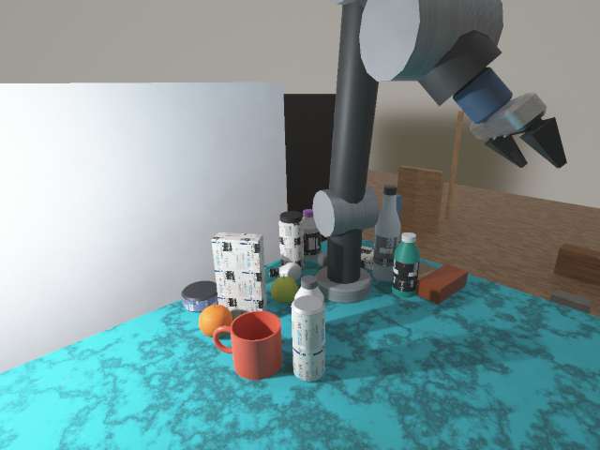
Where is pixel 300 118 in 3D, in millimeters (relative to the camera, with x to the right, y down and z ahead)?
(3, -582, 2020)

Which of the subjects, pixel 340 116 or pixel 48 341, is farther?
pixel 48 341

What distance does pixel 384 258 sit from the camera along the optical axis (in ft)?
2.911

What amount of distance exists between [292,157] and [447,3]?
1.813 meters

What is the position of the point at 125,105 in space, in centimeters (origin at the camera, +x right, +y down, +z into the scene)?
(-44.5, -30.4, 94.0)

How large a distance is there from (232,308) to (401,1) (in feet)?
1.988

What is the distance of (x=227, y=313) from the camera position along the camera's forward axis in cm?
70.4

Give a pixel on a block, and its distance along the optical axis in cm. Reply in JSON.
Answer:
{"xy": [442, 283], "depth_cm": 81.7}

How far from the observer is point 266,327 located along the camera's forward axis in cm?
66.6

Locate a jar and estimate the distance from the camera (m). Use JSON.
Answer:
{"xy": [292, 238], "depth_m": 0.917}

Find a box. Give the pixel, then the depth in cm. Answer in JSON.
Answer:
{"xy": [240, 272], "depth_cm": 72.4}

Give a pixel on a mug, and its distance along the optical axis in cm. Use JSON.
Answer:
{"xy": [254, 352], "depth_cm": 58.8}

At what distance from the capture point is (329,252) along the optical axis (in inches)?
32.52

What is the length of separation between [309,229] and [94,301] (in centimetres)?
61.8

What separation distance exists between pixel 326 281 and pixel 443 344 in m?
0.274

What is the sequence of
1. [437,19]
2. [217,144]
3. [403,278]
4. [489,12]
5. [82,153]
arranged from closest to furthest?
[437,19]
[489,12]
[403,278]
[82,153]
[217,144]

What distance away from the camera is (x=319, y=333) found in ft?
1.873

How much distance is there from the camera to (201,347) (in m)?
0.687

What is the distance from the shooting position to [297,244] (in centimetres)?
92.7

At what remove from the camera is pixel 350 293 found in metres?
0.806

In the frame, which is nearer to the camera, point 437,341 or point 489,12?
point 489,12
